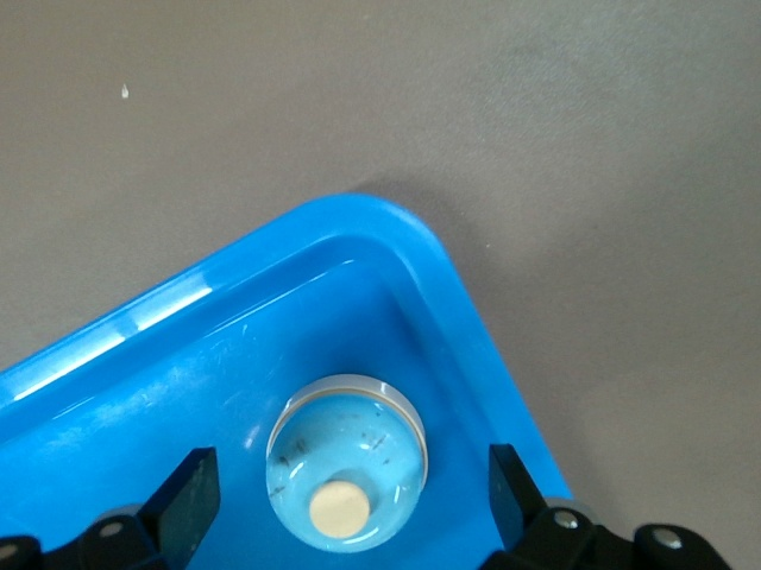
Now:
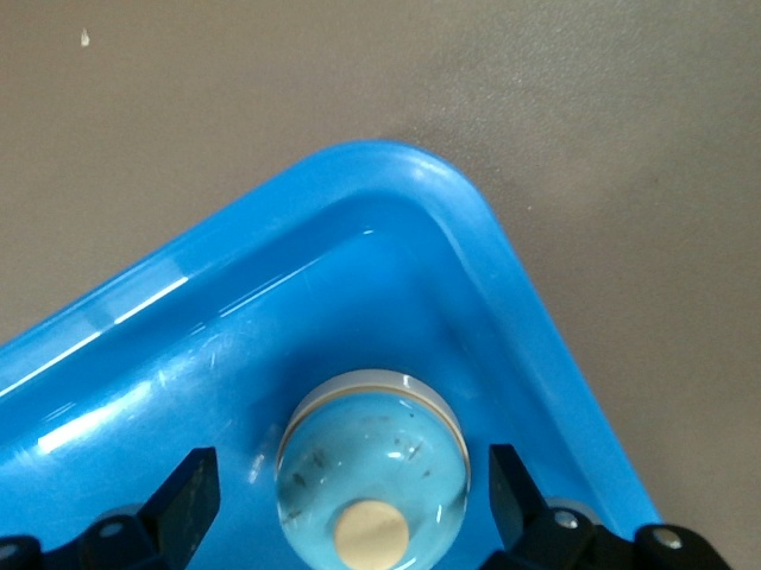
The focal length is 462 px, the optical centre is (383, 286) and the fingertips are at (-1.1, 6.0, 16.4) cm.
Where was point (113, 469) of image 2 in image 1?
[132, 447]
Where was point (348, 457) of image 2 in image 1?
[324, 446]
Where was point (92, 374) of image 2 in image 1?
[118, 369]
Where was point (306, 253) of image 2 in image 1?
[299, 278]
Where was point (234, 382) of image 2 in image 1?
[236, 380]
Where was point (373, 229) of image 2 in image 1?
[354, 260]
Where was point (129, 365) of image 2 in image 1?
[147, 363]
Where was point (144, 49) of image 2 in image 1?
[173, 101]
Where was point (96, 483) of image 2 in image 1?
[117, 460]
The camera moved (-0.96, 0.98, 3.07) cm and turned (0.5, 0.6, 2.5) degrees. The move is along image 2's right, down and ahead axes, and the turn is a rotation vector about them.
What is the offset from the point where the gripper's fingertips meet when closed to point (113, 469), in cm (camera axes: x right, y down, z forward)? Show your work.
Same point in image 1: (132, 447)
Lens distortion: small
With the camera's turn undone = (132, 447) rotated by (-0.5, -0.6, -2.5) degrees = (132, 463)
Shift in x = 132 - 113 = 19 px
Pixels from centre = 132 - 383 = -251 px
Depth = (focal length × move right - pixels from centre × move ahead) / shift = (462 × (-0.96) - (-251) × 3.07) / 19 = (-443.52 - (-770.57)) / 19 = 327.05 / 19 = 17.2 cm
Right of the camera ≈ -10.2 cm
Down from the camera ≈ 6.9 cm
Offset = (right, down, depth) - fingertips = (-10.2, 6.9, 17.2) - (-1.1, 6.0, 16.4) = (-9.1, 0.9, 0.8) cm
Between the fingers? no
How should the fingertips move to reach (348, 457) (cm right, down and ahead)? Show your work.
Same point in image 1: (324, 446)
Lens distortion: small
With the camera's turn undone = (324, 446) rotated by (-0.5, -0.6, -2.5) degrees = (326, 453)
Shift in x = 326 - 348 = -22 px
Pixels from centre = 326 - 383 = -57 px
Depth = (focal length × move right - pixels from centre × move ahead) / shift = (462 × (-0.96) - (-57) × 3.07) / (-22) = (-443.52 - (-174.99)) / (-22) = -268.53 / (-22) = 12.2 cm
Right of the camera = (x - centre x) × depth / focal length = (348 - 383) × 12.2 / 462 = -0.9 cm
Down from the camera = (y - centre y) × depth / focal length = (457 - 286) × 12.2 / 462 = 4.5 cm
Offset = (right, down, depth) - fingertips = (-0.9, 4.5, 12.2) - (-1.1, 6.0, 16.4) = (0.2, -1.5, -4.2) cm
Between the fingers? no
